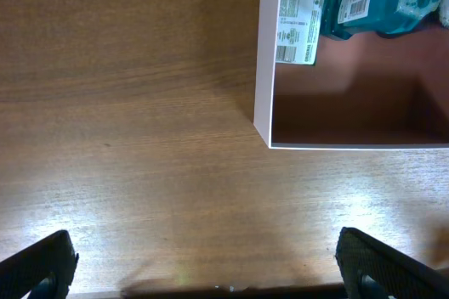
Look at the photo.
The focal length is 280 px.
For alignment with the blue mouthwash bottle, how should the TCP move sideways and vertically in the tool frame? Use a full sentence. For a straight-on approach to the blue mouthwash bottle, shift the end effector 12 centimeters to the right and 7 centimeters up.
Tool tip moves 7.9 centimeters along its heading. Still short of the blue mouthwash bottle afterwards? yes
